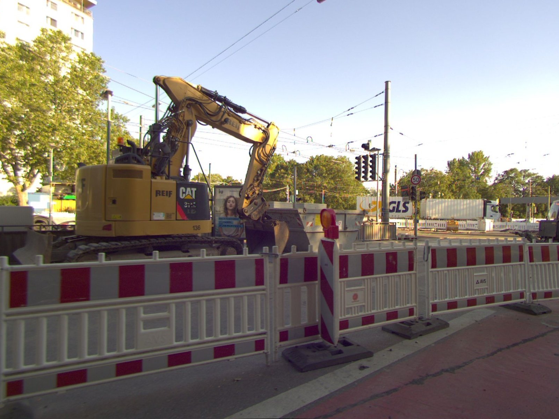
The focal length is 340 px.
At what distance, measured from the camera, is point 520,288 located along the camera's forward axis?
211 inches

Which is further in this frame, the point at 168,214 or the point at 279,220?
the point at 279,220

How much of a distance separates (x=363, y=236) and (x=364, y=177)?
3492 millimetres

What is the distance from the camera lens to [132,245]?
280 inches

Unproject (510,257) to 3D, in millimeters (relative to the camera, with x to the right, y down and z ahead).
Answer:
(3621, 721, 5378)

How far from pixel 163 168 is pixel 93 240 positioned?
2076 mm

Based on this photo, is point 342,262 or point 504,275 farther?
point 504,275

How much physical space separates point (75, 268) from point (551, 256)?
831 cm

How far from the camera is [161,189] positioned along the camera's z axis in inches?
277

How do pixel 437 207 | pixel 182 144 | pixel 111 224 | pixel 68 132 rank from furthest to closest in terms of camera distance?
pixel 437 207 > pixel 68 132 > pixel 182 144 > pixel 111 224

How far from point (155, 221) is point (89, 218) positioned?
3.97 ft

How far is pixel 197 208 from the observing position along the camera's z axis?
7.59 m

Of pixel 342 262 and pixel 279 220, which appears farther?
pixel 279 220

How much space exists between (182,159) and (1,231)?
4290 millimetres

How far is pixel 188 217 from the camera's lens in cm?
748

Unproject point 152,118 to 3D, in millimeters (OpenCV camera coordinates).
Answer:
(-2945, -2022, 7996)

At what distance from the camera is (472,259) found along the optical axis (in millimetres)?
4972

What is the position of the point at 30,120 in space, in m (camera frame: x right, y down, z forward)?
(-20.31, -7.01, 28.14)

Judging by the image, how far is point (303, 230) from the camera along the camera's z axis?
1098 cm

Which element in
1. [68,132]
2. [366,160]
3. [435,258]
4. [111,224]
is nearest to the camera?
[435,258]

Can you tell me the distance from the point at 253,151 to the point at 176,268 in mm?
4020

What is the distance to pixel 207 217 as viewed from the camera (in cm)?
786

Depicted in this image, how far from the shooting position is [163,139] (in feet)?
23.2
